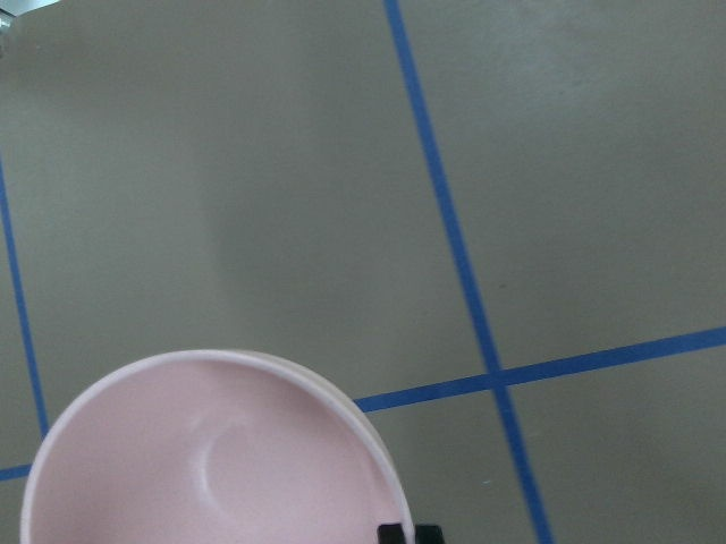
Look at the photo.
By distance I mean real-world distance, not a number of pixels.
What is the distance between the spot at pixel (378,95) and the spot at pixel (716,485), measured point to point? 12.7 in.
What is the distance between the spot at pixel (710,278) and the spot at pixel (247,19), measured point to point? 14.5 in.
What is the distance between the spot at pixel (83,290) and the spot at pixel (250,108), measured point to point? 8.4 in.
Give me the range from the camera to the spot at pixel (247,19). 16.0 in.
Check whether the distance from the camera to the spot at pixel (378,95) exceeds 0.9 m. No.
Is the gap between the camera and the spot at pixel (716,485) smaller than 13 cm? No.
